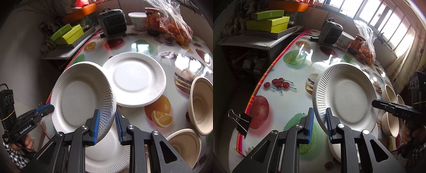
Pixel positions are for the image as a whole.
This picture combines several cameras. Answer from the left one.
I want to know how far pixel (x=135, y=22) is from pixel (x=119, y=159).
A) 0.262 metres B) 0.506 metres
B
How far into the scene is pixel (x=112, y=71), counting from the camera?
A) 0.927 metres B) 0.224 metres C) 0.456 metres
B
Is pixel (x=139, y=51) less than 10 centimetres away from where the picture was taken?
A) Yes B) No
B
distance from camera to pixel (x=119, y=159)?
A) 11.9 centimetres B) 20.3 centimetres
A
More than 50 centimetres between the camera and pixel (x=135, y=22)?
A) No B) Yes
A
